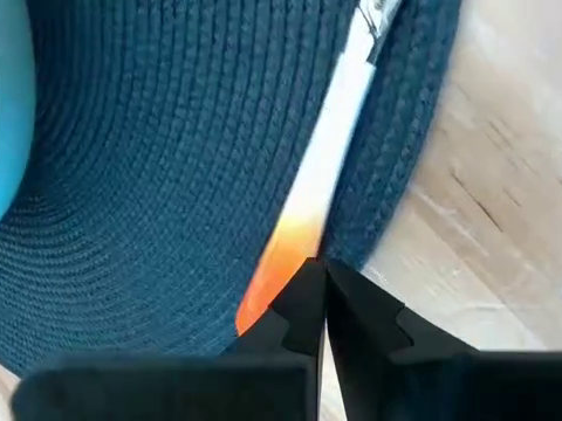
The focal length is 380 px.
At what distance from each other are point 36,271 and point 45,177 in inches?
2.08

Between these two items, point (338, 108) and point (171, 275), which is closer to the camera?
point (338, 108)

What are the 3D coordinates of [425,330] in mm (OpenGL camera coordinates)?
(25, -21, -64)

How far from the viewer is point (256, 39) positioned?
109 mm

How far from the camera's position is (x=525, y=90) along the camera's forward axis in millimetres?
87

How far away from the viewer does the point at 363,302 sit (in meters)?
0.076

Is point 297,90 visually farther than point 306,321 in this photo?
Yes

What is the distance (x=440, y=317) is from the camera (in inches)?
4.32

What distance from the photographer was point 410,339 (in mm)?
61

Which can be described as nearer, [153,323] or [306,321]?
[306,321]

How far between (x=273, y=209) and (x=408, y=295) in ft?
0.159

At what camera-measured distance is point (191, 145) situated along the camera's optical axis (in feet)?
0.420

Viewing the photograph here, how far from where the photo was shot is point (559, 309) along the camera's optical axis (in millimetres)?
95

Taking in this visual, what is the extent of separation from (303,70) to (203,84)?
3.4 cm

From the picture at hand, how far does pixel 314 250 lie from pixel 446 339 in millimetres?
56

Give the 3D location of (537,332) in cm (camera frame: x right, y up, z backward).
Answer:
(6.9, -3.3, -9.8)

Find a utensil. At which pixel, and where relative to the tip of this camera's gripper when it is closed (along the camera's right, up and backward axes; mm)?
(316, 216), offset (-3, 17, -4)

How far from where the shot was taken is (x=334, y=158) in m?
0.107
